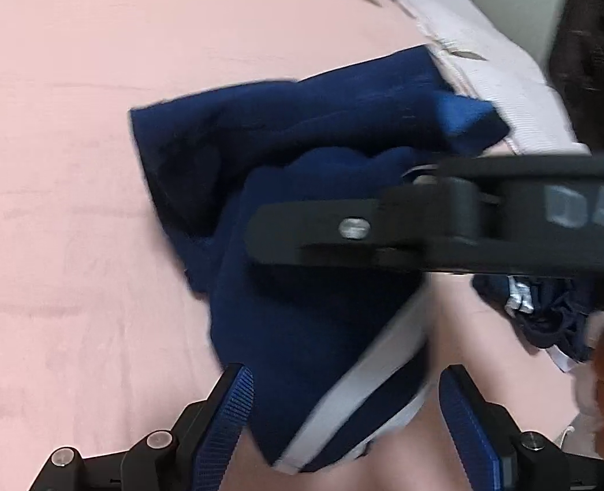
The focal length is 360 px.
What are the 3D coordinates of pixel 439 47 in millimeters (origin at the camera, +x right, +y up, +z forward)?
(278, 431, 632)

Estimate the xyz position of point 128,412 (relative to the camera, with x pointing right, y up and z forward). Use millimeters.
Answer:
(-85, -76, 141)

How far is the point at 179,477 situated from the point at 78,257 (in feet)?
0.482

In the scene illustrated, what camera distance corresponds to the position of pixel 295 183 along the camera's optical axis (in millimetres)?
134

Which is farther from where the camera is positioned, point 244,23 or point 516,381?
point 244,23

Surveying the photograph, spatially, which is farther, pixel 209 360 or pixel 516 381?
pixel 516 381

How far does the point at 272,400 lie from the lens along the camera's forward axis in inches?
5.37

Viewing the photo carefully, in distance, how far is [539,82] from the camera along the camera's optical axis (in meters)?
0.709

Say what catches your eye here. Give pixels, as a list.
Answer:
- pink bed sheet (14, 157)

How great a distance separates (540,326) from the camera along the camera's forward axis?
0.870 ft

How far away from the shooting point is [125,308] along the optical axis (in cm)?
16.6

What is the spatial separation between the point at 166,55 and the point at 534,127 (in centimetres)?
62.9

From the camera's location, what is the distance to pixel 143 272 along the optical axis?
0.179m

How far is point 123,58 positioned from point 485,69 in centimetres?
66.9

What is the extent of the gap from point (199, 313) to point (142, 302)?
32 millimetres

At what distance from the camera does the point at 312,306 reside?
0.410ft

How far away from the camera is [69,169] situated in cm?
18.7

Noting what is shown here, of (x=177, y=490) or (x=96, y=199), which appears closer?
(x=177, y=490)
